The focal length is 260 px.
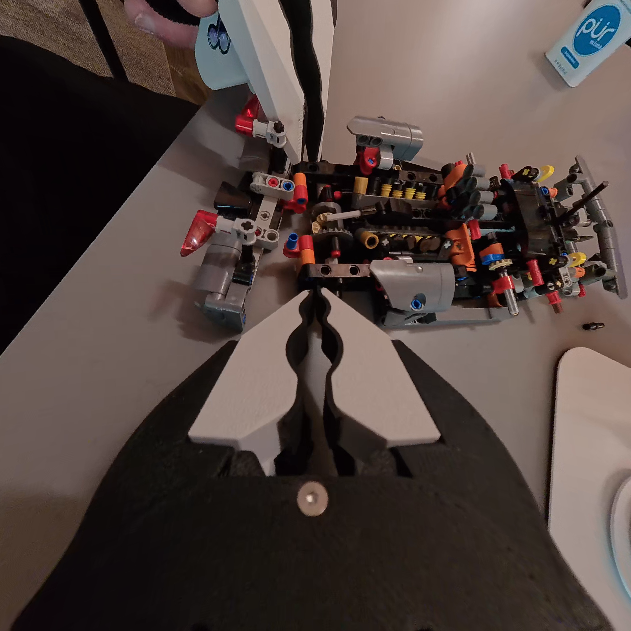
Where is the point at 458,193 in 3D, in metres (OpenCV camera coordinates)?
(0.079, -0.067, 0.146)

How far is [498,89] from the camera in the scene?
26.0 cm

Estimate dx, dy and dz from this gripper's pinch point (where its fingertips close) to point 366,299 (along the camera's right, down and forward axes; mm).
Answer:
(32, 5, 19)

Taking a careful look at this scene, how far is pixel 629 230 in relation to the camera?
10.01 inches

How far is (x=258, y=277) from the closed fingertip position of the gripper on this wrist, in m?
0.036

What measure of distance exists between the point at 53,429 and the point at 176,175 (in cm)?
14.6

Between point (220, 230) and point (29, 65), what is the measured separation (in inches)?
8.61

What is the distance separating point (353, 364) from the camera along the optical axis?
85 mm

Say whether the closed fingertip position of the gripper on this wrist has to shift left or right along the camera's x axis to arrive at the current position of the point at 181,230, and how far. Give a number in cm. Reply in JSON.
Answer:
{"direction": "left", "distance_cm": 7.8}

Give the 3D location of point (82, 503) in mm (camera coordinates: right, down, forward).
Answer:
(-100, 81, 114)

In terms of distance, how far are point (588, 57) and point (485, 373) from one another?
354mm

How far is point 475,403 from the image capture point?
0.171 metres

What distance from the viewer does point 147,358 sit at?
0.133 metres

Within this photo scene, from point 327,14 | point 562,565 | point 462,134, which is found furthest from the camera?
point 462,134

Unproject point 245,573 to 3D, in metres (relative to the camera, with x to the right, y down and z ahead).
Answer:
(-0.011, 0.040, 0.041)

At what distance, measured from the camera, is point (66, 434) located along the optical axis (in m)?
0.118

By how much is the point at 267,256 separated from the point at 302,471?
12.2cm

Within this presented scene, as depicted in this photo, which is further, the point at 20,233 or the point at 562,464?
the point at 562,464

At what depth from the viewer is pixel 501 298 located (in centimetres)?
17.6

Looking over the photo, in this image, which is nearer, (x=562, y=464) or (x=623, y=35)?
(x=562, y=464)

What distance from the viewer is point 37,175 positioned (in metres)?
0.163

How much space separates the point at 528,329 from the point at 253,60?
235mm

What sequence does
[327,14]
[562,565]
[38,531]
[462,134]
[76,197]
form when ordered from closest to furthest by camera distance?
[562,565] < [38,531] < [327,14] < [76,197] < [462,134]

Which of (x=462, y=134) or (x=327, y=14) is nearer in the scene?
(x=327, y=14)

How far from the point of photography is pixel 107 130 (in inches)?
7.07

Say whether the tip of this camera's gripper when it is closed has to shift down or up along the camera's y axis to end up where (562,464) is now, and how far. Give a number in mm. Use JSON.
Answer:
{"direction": "down", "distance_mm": 111}

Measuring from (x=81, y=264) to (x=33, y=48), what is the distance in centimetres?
20.5
